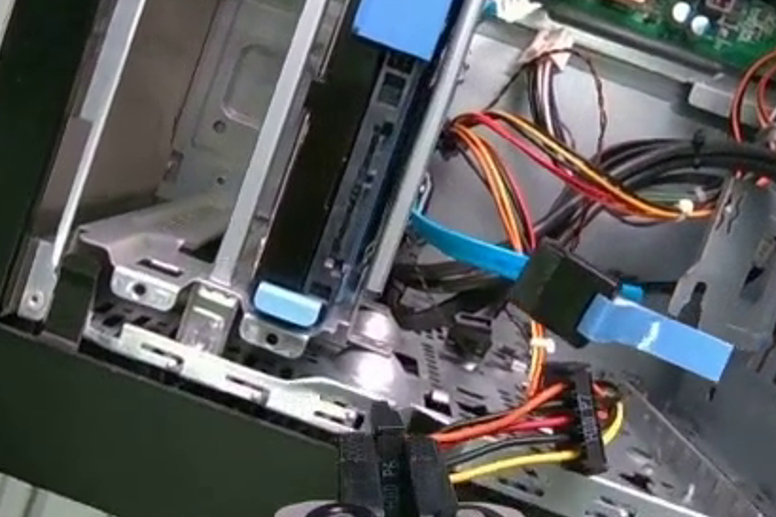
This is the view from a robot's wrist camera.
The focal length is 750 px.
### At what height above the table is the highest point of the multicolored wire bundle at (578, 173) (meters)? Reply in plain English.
Its top is 0.072 m up.

